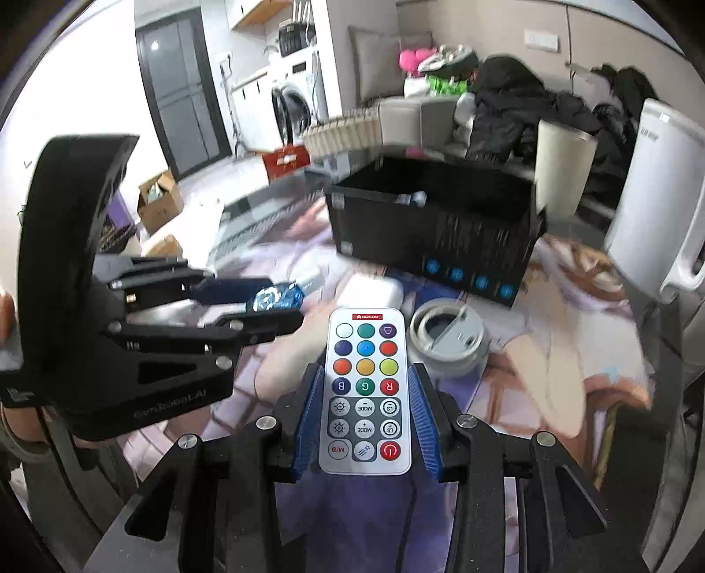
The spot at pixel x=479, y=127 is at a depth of 684 millimeters.
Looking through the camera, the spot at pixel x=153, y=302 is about 123 millimeters away.
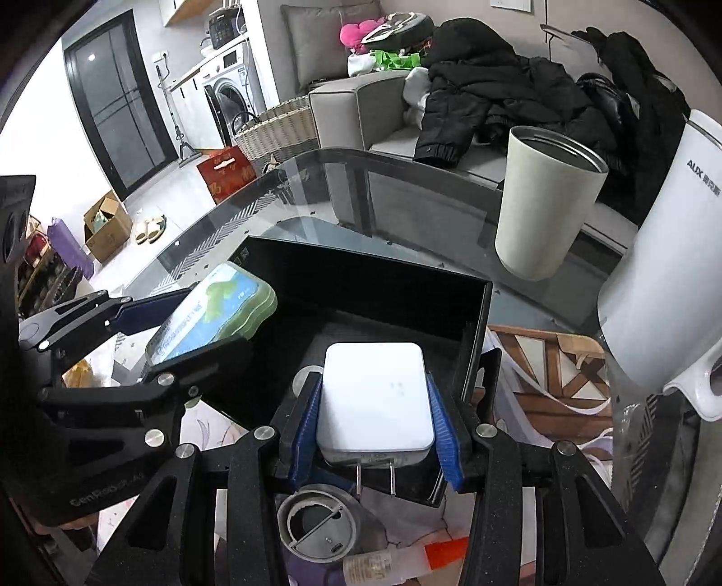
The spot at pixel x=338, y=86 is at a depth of 561 millimeters.
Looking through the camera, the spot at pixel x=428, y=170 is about 372 millimeters away.
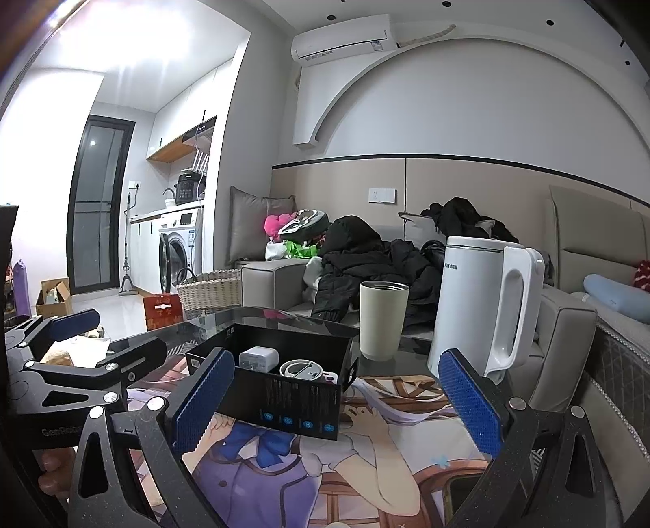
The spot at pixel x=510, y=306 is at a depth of 284 millimeters.
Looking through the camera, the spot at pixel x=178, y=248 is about 1476 millimeters away.
